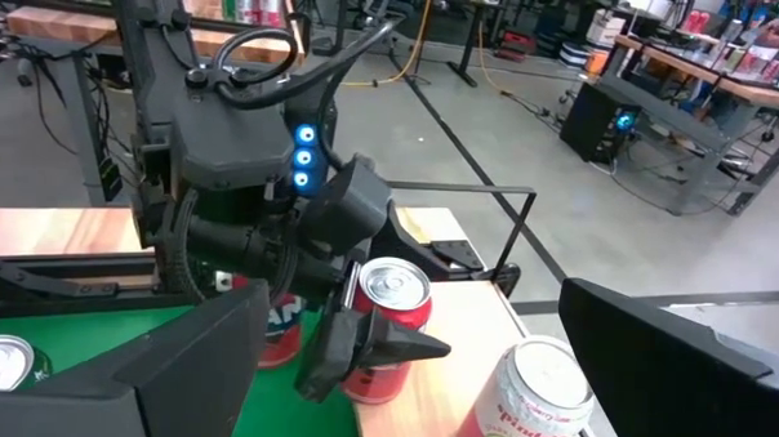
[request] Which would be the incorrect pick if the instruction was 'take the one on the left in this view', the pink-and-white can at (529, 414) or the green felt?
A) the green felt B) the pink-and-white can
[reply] B) the pink-and-white can
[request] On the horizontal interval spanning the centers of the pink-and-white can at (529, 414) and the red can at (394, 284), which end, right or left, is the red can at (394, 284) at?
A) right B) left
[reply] B) left
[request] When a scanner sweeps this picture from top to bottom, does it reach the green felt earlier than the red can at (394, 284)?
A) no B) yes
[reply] A) no
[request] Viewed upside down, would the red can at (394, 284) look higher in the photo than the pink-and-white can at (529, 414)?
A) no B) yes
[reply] A) no
